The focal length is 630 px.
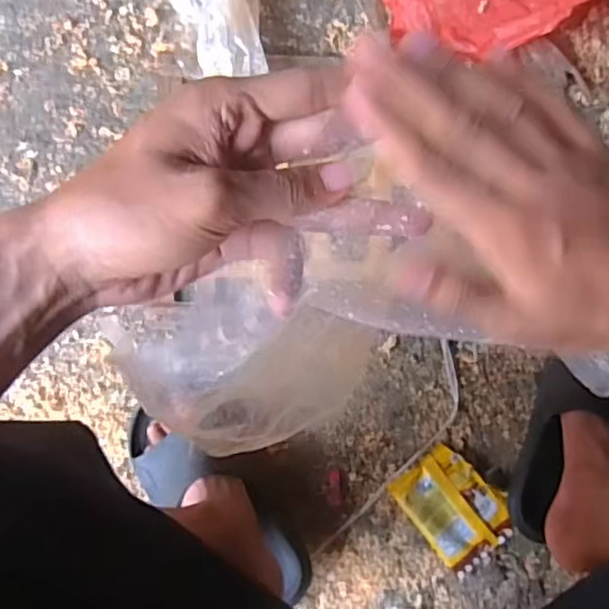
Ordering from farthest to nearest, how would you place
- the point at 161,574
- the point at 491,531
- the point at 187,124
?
the point at 491,531
the point at 161,574
the point at 187,124

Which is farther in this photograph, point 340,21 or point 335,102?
point 340,21

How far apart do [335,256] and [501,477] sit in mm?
587

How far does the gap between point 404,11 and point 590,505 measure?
2.022 feet

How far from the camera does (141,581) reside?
16.68 inches

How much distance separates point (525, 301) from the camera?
26.8 centimetres

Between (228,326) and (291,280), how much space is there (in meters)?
0.032

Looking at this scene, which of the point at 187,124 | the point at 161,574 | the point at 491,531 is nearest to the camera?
the point at 187,124

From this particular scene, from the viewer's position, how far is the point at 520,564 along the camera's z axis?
750 millimetres

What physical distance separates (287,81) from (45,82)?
0.644 m

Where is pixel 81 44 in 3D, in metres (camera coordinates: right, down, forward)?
(-0.269, -0.321, 0.803)

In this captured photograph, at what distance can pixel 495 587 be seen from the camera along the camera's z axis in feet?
2.461

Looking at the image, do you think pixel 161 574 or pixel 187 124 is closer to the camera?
pixel 187 124

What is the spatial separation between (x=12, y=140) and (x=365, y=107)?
661 mm

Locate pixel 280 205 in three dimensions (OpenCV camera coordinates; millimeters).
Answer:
(-8, -41, 259)

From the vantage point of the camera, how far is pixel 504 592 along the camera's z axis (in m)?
0.749

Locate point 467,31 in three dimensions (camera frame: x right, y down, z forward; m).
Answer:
(0.210, -0.345, 0.769)

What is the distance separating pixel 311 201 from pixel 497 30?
0.607 metres

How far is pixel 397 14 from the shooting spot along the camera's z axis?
781 mm

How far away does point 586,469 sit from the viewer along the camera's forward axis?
0.630 meters

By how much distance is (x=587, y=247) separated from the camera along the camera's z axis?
0.258 m

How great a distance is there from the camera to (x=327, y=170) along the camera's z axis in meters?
0.268
